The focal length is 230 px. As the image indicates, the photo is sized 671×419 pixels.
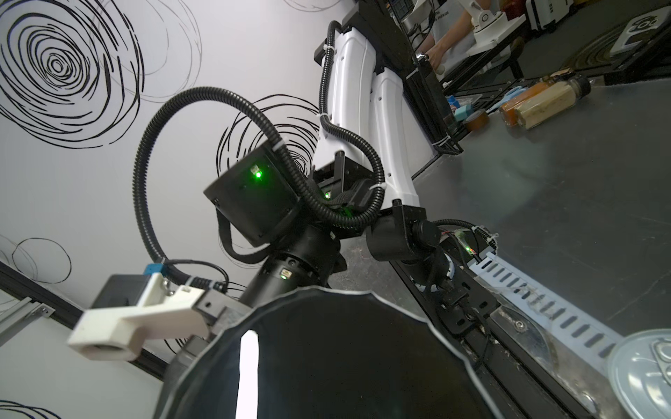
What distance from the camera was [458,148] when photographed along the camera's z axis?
0.607 metres

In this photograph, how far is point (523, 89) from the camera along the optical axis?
0.584 metres

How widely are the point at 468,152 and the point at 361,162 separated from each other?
0.441 m

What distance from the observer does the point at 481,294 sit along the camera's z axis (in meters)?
0.314

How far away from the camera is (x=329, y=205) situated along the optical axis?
211mm

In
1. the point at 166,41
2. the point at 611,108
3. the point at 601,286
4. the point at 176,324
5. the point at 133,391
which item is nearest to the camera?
the point at 176,324

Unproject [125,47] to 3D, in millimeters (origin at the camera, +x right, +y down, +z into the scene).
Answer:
(-418, -310, 470)

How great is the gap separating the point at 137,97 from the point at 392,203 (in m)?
0.574

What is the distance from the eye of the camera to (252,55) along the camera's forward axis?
511 millimetres

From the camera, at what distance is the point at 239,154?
1.863 feet

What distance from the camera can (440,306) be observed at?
1.109 feet

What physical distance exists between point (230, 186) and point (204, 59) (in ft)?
1.579

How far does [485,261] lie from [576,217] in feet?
0.397

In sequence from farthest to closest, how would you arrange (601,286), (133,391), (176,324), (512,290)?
1. (133,391)
2. (512,290)
3. (601,286)
4. (176,324)

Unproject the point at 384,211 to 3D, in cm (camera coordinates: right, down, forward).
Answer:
(6.9, -0.1, 31.6)

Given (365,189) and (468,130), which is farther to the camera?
(468,130)

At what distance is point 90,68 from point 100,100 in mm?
54

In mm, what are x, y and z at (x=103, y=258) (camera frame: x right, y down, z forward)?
(-578, 109, 589)

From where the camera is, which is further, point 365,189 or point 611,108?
point 611,108

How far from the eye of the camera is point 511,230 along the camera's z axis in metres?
0.359

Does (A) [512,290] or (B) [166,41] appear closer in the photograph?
(A) [512,290]

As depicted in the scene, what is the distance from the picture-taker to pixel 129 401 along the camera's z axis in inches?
23.88

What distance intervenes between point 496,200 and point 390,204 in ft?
0.798
